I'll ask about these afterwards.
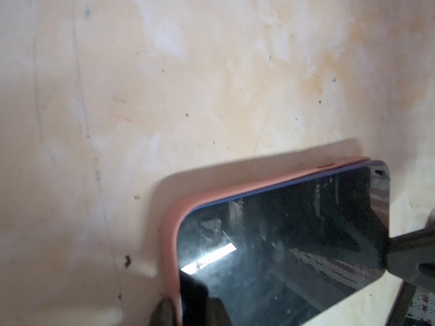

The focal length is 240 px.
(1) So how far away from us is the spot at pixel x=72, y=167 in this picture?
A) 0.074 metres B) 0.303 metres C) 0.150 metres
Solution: A
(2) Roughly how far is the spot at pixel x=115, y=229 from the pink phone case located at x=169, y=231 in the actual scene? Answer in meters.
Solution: 0.020 metres
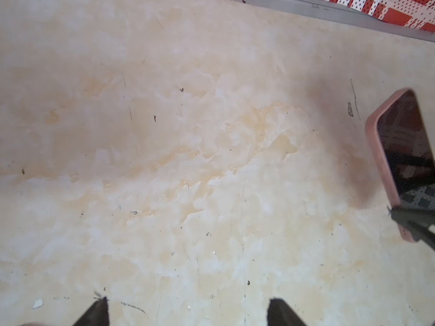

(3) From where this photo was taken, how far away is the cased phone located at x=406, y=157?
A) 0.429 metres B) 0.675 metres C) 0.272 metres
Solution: C
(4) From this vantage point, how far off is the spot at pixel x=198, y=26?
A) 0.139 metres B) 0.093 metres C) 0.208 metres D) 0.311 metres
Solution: D
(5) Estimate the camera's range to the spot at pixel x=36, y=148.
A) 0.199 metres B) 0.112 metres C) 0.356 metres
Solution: A
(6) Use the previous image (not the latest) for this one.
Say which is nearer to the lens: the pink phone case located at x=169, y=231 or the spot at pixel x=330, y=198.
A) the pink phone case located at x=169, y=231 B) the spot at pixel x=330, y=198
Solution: A
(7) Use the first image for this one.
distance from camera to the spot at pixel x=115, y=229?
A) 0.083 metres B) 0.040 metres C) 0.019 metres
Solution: A
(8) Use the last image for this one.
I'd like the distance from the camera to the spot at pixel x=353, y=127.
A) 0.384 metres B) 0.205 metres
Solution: A
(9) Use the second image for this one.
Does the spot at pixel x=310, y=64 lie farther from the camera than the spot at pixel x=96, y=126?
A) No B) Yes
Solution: B
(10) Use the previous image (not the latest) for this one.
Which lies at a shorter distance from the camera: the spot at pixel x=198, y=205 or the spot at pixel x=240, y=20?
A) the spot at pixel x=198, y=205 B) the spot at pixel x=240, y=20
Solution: A
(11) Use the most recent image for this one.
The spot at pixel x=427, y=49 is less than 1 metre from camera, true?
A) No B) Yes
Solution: B
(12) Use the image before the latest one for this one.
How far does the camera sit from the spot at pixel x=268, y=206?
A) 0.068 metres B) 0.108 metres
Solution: B
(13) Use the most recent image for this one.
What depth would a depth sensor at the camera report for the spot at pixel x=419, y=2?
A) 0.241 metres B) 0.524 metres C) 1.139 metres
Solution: B
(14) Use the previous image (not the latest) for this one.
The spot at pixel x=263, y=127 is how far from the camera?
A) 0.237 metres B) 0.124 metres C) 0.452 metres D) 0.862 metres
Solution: B
